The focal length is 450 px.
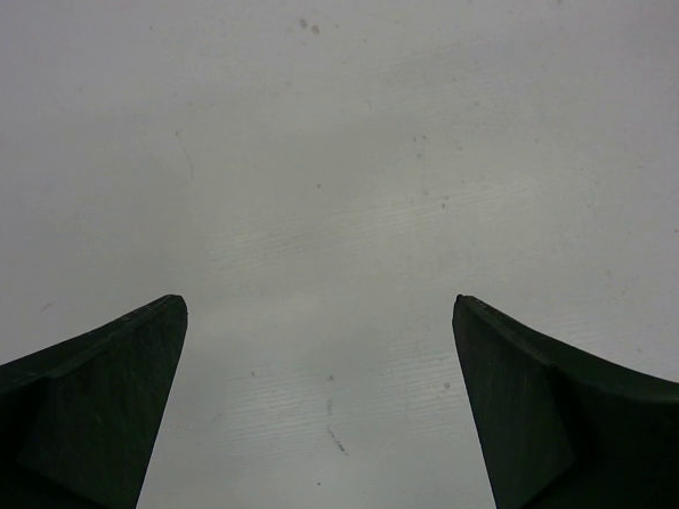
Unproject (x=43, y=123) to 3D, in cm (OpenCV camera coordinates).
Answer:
(-24.1, -10.7, 35.7)

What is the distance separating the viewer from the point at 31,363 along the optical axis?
0.09 meters

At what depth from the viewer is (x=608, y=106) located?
1.194 feet

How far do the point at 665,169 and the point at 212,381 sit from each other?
0.40 metres

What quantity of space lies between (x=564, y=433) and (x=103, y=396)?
0.09 metres

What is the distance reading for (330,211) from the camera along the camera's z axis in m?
0.36

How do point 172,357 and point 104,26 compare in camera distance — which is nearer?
point 172,357

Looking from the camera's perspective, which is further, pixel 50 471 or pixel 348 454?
pixel 348 454

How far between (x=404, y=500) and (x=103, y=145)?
1.216 feet

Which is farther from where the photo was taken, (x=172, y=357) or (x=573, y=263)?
(x=573, y=263)

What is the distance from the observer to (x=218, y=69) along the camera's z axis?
1.186ft

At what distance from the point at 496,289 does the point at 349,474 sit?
186 millimetres

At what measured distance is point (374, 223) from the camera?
14.03 inches

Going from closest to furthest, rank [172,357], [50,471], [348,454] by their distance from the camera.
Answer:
[50,471], [172,357], [348,454]

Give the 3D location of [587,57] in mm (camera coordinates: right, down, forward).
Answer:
(204, -162, 366)

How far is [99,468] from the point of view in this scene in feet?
0.31

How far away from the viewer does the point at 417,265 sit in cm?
35.5

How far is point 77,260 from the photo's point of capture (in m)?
0.35

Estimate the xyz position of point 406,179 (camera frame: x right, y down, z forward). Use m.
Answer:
(0.054, -0.060, 0.359)

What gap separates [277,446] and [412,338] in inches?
5.33

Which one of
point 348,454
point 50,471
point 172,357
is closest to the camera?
point 50,471

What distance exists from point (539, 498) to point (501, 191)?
302 mm

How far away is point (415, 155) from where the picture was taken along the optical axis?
1.181ft
